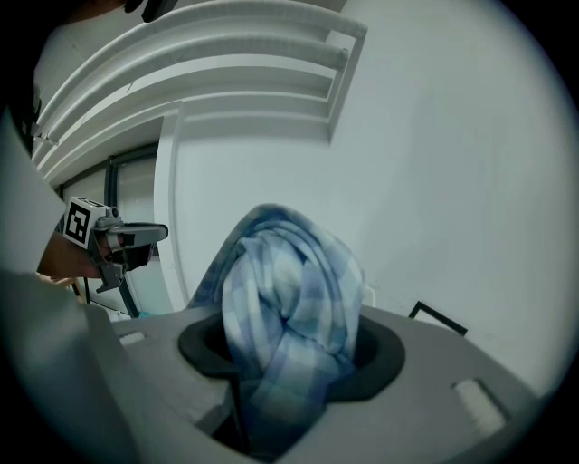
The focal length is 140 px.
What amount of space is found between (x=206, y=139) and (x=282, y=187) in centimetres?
54.6

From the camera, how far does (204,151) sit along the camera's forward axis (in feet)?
2.128

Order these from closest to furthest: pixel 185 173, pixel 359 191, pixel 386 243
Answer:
1. pixel 386 243
2. pixel 359 191
3. pixel 185 173

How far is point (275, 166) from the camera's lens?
2.417 ft

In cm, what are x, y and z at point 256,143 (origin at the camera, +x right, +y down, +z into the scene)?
(-19.6, -50.7, 69.9)

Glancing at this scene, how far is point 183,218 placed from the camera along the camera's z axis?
2.210ft

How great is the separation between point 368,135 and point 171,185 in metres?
1.022

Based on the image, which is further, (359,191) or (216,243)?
(216,243)

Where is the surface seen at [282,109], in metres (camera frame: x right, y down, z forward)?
(-0.048, -0.771, 0.692)

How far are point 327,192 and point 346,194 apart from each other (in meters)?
0.186

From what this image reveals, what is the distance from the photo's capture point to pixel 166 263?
2.108 ft

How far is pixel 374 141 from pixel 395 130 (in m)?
0.104

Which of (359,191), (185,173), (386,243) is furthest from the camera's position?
(185,173)

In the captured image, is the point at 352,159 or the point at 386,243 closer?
the point at 386,243

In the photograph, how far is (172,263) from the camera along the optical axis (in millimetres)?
652

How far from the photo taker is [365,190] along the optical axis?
1.656ft

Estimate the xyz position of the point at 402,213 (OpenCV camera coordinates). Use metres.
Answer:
(0.340, -0.055, 0.346)

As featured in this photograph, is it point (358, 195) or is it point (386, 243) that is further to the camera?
point (358, 195)

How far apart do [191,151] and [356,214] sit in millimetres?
963

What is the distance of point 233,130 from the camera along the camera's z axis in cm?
66.2

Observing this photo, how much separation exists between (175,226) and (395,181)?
3.511ft

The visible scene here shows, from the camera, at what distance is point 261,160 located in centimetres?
71.8

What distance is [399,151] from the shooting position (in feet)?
1.057
